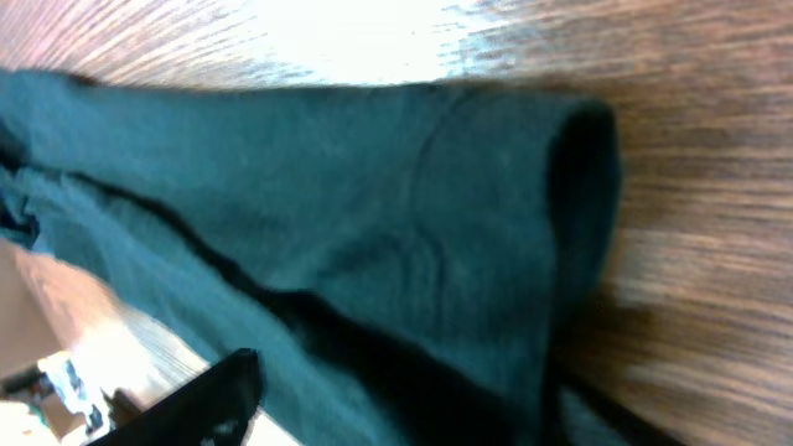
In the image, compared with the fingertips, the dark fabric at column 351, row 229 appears higher.
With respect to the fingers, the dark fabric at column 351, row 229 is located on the left.
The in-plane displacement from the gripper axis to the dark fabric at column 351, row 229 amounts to 0.4 inches left and 1.1 inches up.
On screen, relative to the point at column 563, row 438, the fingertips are higher.
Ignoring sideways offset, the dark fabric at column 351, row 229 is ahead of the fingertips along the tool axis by 0.8 inches.
